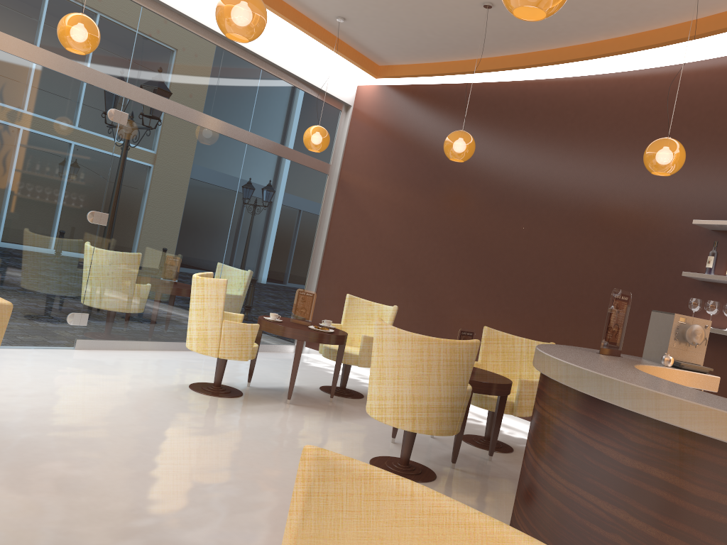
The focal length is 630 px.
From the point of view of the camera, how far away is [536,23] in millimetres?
6122

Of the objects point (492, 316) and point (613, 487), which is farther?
point (492, 316)

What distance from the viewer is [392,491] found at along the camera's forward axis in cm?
103

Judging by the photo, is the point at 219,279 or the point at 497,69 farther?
the point at 497,69

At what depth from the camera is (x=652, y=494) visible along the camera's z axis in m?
2.30

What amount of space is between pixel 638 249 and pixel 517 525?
3.69 m

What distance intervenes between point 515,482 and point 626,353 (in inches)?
78.9

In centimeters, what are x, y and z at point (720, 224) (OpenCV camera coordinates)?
(288, -39, 507)

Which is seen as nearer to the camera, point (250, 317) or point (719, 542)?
point (719, 542)

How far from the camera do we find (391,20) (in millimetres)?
6756

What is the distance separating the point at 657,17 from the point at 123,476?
5.54 metres

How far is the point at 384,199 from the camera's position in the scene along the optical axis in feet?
27.0

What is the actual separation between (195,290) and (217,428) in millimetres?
1347

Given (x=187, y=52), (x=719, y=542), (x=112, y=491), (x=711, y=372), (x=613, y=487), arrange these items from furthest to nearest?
(x=187, y=52), (x=711, y=372), (x=112, y=491), (x=613, y=487), (x=719, y=542)

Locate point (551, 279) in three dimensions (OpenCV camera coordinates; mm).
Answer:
(1984, 71, 6627)

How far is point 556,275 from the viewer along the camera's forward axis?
21.7 feet

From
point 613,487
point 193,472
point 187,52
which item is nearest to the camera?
point 613,487

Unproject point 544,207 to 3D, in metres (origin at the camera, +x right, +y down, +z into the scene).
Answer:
(1.96, -0.70, 6.81)

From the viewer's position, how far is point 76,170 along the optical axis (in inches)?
230

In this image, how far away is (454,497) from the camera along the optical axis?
4.05m

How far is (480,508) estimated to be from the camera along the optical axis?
394 cm

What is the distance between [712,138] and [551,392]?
377cm

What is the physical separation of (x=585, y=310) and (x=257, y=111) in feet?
14.2
